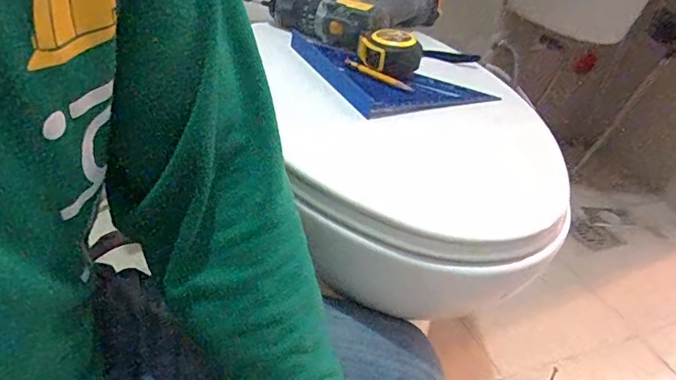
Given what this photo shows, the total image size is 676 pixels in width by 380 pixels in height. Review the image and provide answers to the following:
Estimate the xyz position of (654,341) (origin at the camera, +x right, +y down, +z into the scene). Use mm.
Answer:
(526, 253, 840)

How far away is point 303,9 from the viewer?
0.608 meters

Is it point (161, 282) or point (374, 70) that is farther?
point (374, 70)

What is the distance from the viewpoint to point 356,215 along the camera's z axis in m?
0.398

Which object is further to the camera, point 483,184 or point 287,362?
point 483,184

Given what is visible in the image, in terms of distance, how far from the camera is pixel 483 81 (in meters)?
0.609

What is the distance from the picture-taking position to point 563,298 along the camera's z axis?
88.7 cm

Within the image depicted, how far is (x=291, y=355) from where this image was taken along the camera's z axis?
1.035 ft

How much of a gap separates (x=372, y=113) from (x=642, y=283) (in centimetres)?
77.5

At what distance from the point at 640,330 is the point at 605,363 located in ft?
0.365

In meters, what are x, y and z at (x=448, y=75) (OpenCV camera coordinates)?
(0.126, -0.131, 0.576)

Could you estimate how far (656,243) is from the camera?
107.4 cm

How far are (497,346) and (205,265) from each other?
0.630m

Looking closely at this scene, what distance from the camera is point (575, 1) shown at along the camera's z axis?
1.027 meters

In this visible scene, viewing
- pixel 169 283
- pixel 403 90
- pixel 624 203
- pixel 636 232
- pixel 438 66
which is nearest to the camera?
pixel 169 283

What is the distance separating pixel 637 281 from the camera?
38.38 inches

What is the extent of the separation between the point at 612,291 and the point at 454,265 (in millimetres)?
683

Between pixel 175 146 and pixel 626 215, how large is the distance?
3.924 feet

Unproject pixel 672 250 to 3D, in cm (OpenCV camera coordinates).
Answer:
(69.2, 12.6, 104.8)

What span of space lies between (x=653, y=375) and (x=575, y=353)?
118mm

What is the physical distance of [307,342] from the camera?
1.044 ft

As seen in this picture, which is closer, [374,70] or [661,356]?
[374,70]

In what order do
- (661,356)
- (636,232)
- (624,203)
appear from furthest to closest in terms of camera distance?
(624,203)
(636,232)
(661,356)
